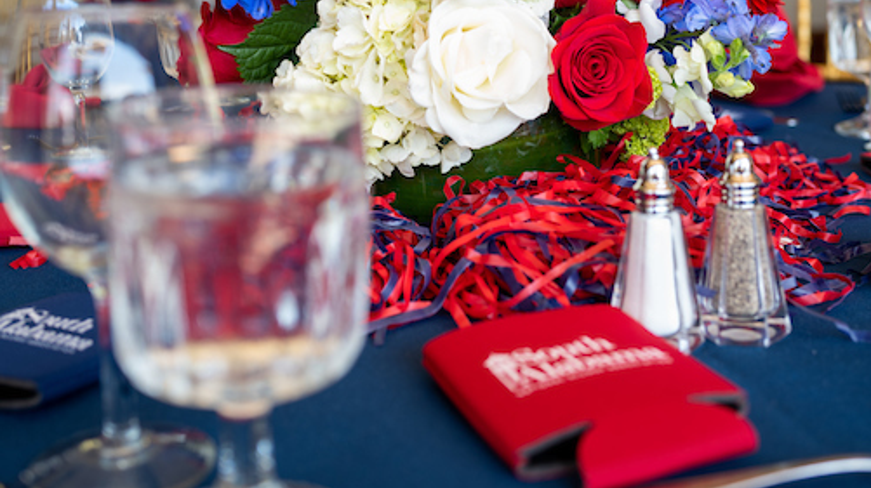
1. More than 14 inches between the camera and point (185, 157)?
yes
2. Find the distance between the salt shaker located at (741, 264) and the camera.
around 28.7 inches
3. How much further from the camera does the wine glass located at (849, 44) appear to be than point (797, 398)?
around 24.7 inches
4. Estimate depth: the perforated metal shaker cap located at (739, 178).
around 28.9 inches
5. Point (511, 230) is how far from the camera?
around 30.6 inches
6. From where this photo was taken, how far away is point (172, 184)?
around 21.4 inches
